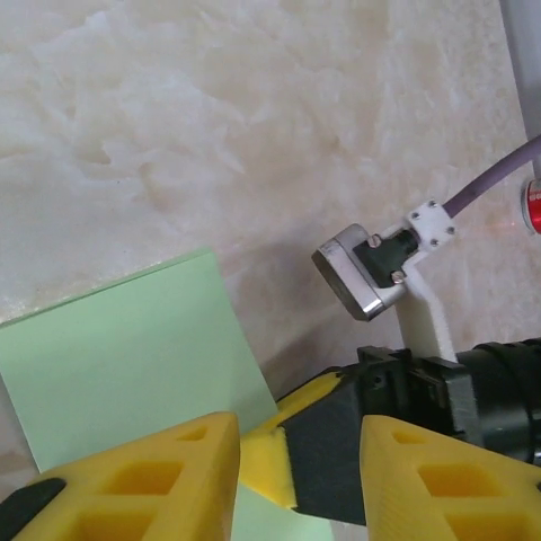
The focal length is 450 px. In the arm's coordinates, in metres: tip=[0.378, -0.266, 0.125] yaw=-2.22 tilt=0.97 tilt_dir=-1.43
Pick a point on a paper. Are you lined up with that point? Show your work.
Paper: at (142, 355)
Going straight down, the gripper lands at: (95, 396)
Error right in the picture ≈ 0.017 m
Error up in the picture ≈ 0.015 m
Picture right, in the arm's axes = (cos(yaw), sin(yaw)) = (cos(-2.22), sin(-2.22)) = (-0.605, -0.797)
Picture up, in the arm's axes = (-sin(yaw), cos(yaw)) = (0.797, -0.605)
Move = error right × picture right + error up × picture up = 0.017 × (-0.605, -0.797) + 0.015 × (0.797, -0.605) = (0.002, -0.023) m
Target = tip + move = (0.378, -0.266) + (0.002, -0.023) = (0.380, -0.289) m
Distance to move = √(0.002² + (-0.023)²) = 0.023 m
Lined up (within 0.02 m)? 0.023 ≥ 0.02, so no
